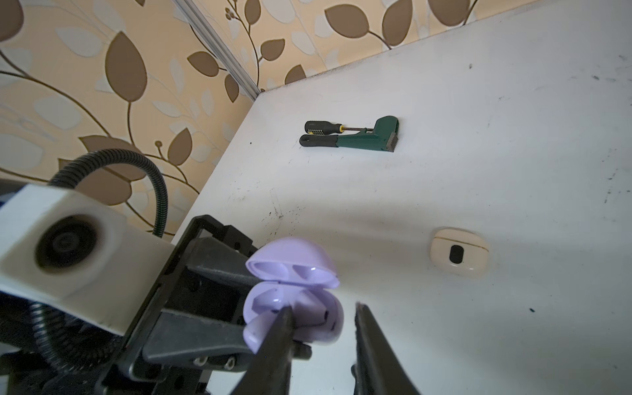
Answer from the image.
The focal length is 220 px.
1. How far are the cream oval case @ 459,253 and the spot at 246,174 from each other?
Roughly 48.5 centimetres.
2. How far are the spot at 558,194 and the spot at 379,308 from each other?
Roughly 22.7 centimetres.
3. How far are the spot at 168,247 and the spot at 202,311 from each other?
Roughly 4.9 centimetres.
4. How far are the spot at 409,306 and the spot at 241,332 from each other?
Roughly 20.2 centimetres.
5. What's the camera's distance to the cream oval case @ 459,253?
Roughly 23.7 centimetres.
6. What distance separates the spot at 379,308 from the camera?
Roughly 26.4 centimetres.
